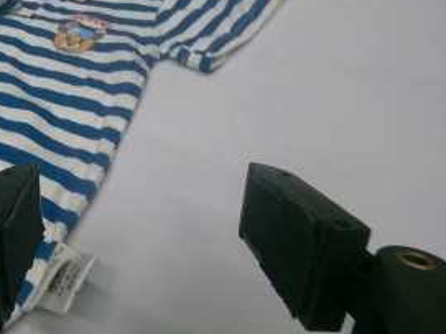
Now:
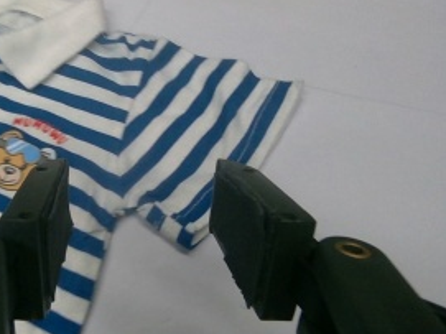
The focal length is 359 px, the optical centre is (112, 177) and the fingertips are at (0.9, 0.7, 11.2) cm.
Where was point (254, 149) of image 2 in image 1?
[252, 19]
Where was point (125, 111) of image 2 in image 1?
[156, 7]
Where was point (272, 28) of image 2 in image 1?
out of view
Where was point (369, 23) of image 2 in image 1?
out of view
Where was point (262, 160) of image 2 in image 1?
[257, 29]
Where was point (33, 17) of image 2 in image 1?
out of view
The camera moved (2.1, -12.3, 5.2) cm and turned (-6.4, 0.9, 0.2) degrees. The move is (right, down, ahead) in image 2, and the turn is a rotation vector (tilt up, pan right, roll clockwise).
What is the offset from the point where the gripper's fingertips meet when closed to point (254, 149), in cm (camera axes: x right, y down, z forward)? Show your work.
In image 1: (252, 19)
Lens distortion: small
With the camera's turn undone = (252, 19) rotated by (6.4, -0.9, -0.2) degrees = (253, -31)
Disparity in y = -31 - 149 = -180 px
Pixels from centre = -31 - 177 = -208 px
Depth = (focal length × move down - pixels from centre × move ahead) / disparity = (359 × (-12.3) - (-208) × 5.2) / (-180) = (-4415.7 - (-1081.6)) / (-180) = -3334.1 / (-180) = 18.5 cm
Right of the camera = (x - centre x) × depth / focal length = (254 - 112) × 18.5 / 359 = 7.3 cm
Down from the camera = (y - centre y) × depth / focal length = (149 - 177) × 18.5 / 359 = -1.4 cm
Offset = (right, down, depth) - fingertips = (7.3, -1.4, 18.5) - (0.9, 0.7, 11.2) = (6.4, -2.1, 7.3) cm
Would the fingertips close on that exact spot? no
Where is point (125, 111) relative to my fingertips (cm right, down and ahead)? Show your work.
In image 1: (156, 7)
Lens distortion: small
With the camera's turn undone = (156, 7) rotated by (6.4, -0.9, -0.2) degrees = (152, -45)
Disparity in y = -45 - 111 = -156 px
Pixels from centre = -45 - 177 = -222 px
Depth = (focal length × move down - pixels from centre × move ahead) / disparity = (359 × (-12.3) - (-222) × 5.2) / (-156) = (-4415.7 - (-1154.4)) / (-156) = -3261.3 / (-156) = 20.9 cm
Right of the camera = (x - centre x) × depth / focal length = (125 - 112) × 20.9 / 359 = 0.8 cm
Down from the camera = (y - centre y) × depth / focal length = (111 - 177) × 20.9 / 359 = -3.8 cm
Offset = (right, down, depth) - fingertips = (0.8, -3.8, 20.9) - (0.9, 0.7, 11.2) = (-0.1, -4.5, 9.7) cm
Would the fingertips close on that exact spot? no
